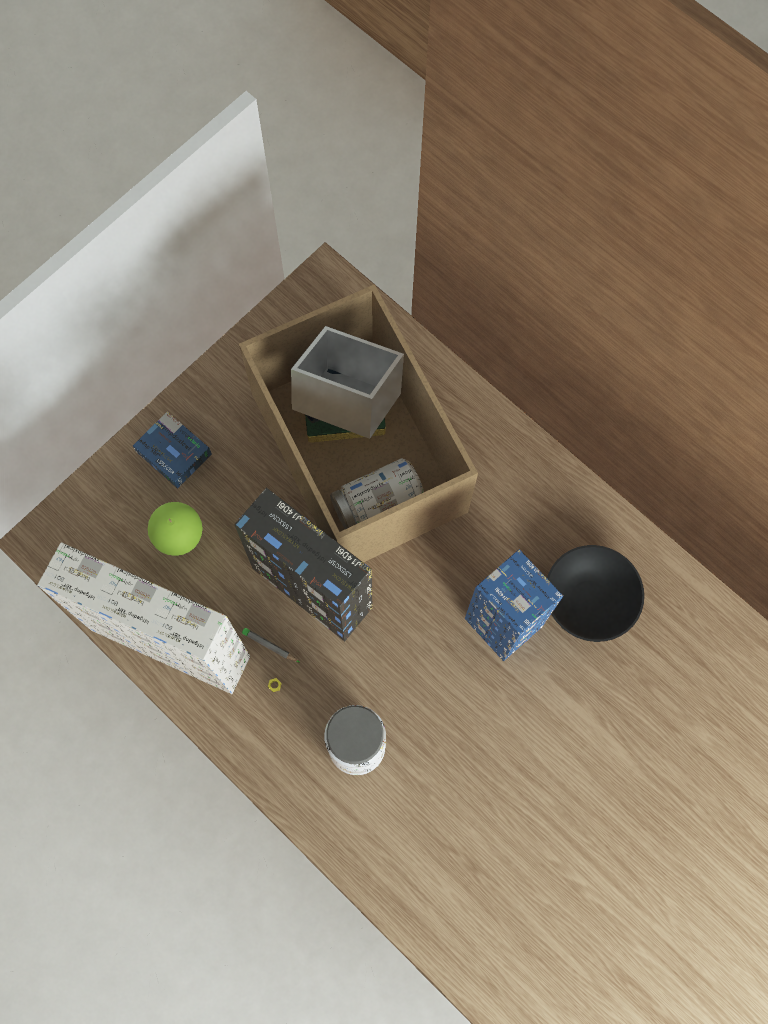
depth from camera for the jar @ 376,492
Roughly 1.56 m

Which is more close to camera, the spot at 102,415 or the spot at 307,530?
The spot at 307,530

Please compare the spot at 194,666 and the spot at 301,207 and say which is nearer to the camera.
The spot at 194,666

How far off is the box @ 306,564 from whoever took this picture?
Roughly 1.38 m

Tell me the distance from the camera to the spot at 414,473.
Roughly 1.57 m

